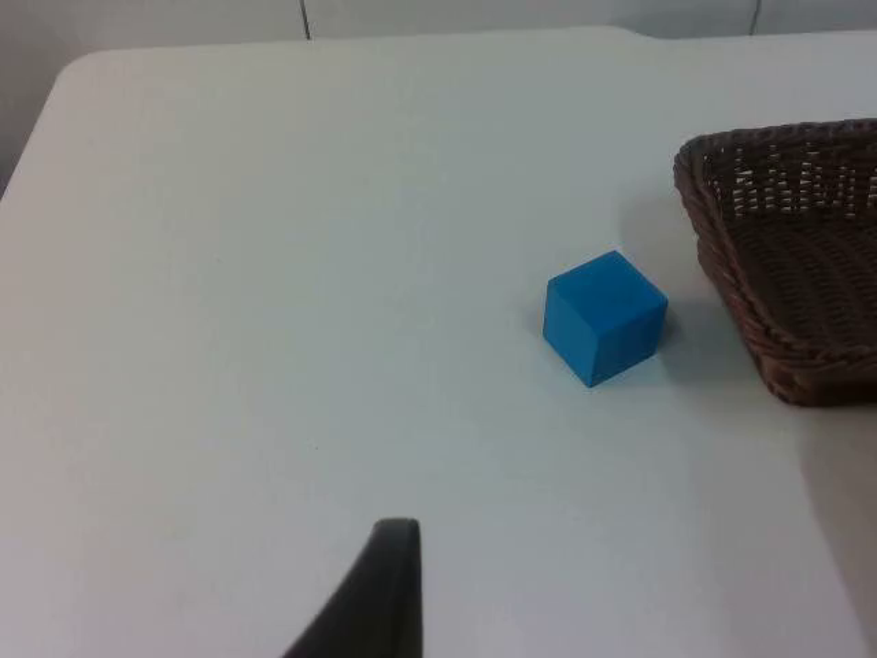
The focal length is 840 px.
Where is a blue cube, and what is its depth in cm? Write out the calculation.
Pixel: (604, 309)
Opposite edges: (551, 344), (656, 288)
Apparent size = sqrt((656 - 551)**2 + (344 - 288)**2) = 119 px
Actual size ~ 7.0 cm
Depth = focal length * actual size / apparent size = 840 * 7.0 / 119 = 49.4 cm
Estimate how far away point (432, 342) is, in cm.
51.4
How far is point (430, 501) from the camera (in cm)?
44.2
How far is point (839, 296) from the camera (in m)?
0.505
